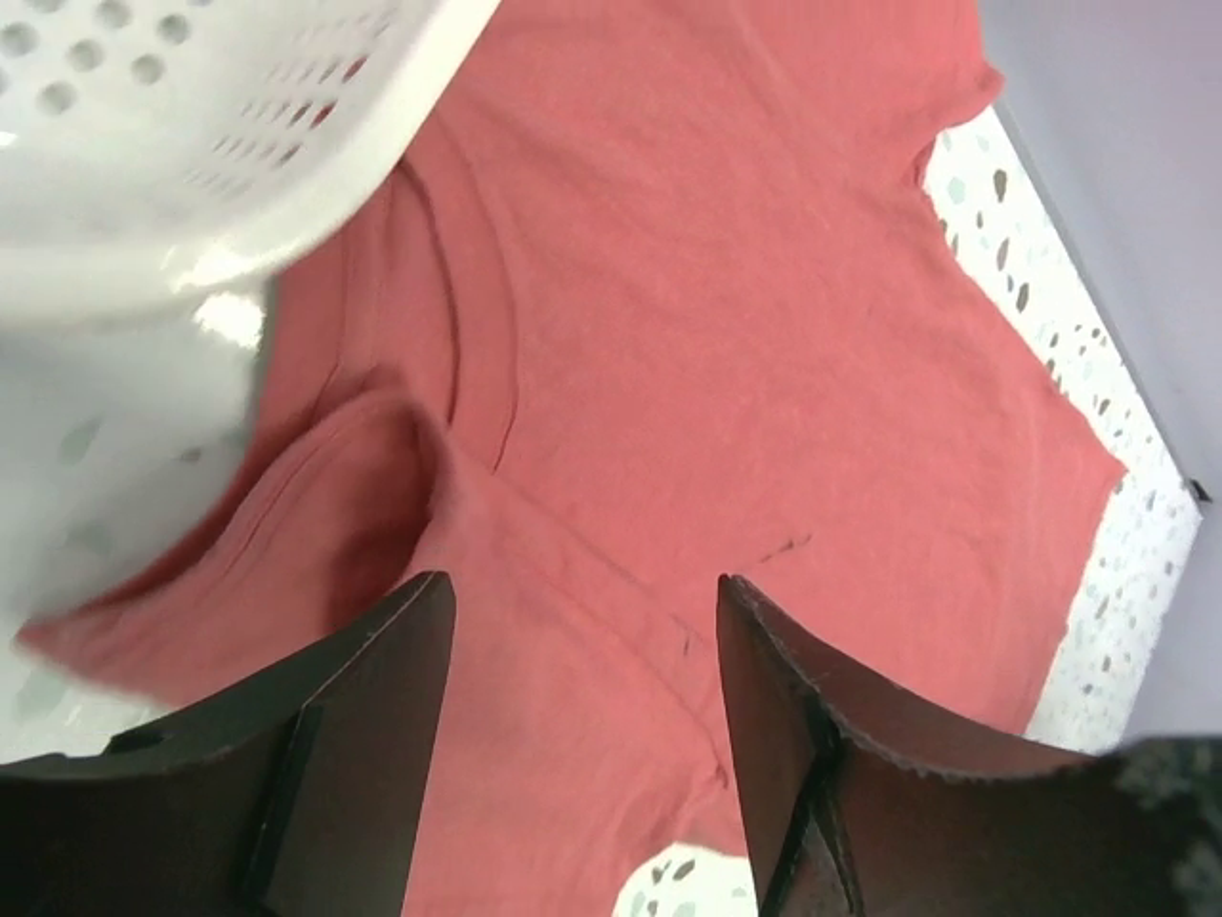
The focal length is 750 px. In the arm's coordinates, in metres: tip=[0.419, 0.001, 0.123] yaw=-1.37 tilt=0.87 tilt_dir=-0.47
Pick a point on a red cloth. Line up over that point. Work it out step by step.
Red cloth: at (652, 335)
Spot straight below the gripper: (391, 487)
Error right in the image: about 0.107 m
Error up in the image: about 0.046 m
Image right, in the arm's axes = (cos(yaw), sin(yaw)) = (cos(-1.37), sin(-1.37)) = (0.199, -0.980)
Image up, in the arm's axes = (-sin(yaw), cos(yaw)) = (0.980, 0.199)
Move = error right * image right + error up * image up = 0.107 * (0.199, -0.980) + 0.046 * (0.980, 0.199) = (0.066, -0.096) m
Target = tip + move = (0.419, 0.001) + (0.066, -0.096) = (0.485, -0.095) m
Length of the move = sqrt(0.066^2 + (-0.096)^2) = 0.116 m
Lined up before the move (within 0.02 m)? 0.116 >= 0.02, so no
